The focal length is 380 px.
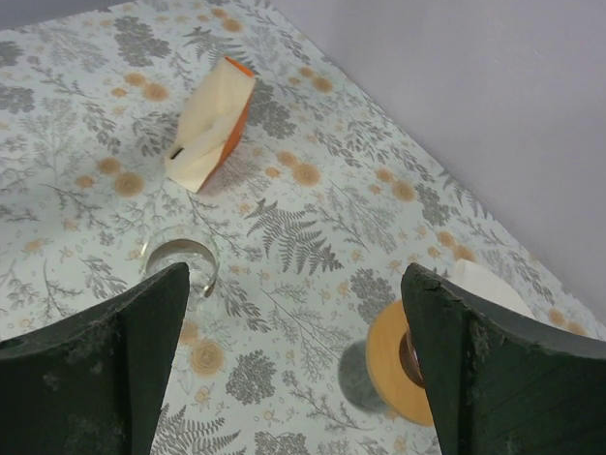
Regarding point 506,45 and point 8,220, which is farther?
point 506,45

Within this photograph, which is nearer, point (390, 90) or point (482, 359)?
point (482, 359)

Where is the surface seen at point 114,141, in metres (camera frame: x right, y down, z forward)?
(-0.276, -0.126, 0.551)

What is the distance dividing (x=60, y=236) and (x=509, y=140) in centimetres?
66.4

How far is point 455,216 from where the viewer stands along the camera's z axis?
2.147ft

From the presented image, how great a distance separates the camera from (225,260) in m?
0.509

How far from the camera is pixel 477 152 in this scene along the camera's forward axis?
2.136ft

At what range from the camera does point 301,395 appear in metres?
0.455

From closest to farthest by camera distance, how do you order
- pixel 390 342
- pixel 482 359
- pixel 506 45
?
1. pixel 482 359
2. pixel 390 342
3. pixel 506 45

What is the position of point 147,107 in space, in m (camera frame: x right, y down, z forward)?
(-0.245, -0.189, 0.593)

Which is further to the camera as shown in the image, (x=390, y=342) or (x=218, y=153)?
(x=218, y=153)

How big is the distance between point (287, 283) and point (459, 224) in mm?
326

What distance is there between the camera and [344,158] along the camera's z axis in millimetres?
650

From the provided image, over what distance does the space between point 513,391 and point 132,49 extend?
741 mm

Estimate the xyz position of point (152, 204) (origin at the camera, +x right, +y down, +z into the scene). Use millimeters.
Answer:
(-207, -31, 520)

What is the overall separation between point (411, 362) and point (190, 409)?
247 mm

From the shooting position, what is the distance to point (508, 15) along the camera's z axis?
517mm

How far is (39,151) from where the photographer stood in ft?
1.680

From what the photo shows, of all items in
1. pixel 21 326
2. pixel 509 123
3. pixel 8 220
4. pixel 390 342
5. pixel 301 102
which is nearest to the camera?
pixel 390 342

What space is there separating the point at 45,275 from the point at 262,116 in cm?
39.8

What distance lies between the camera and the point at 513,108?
574mm

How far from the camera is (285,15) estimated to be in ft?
2.602
